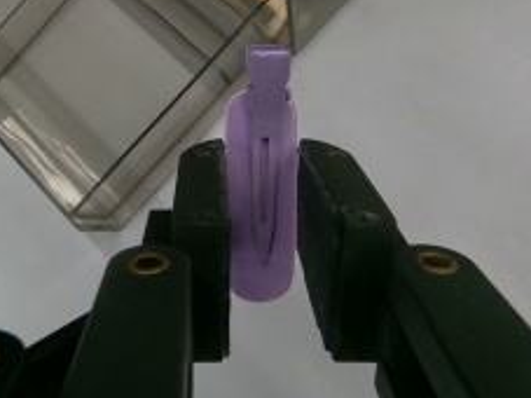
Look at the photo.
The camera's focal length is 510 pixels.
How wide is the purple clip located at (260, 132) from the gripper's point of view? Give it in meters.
0.012 meters

